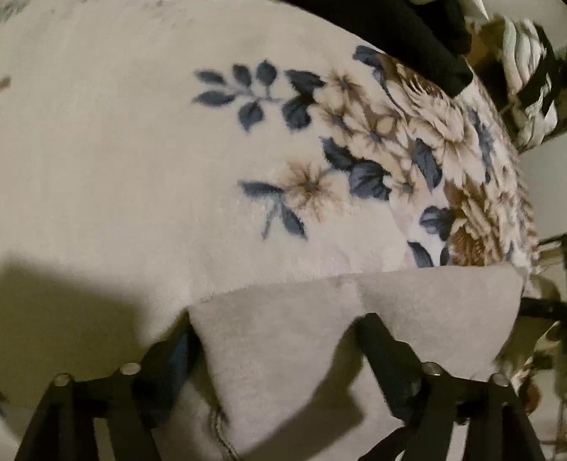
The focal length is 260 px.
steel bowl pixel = steel bowl not visible
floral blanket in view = true
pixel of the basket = not in this picture
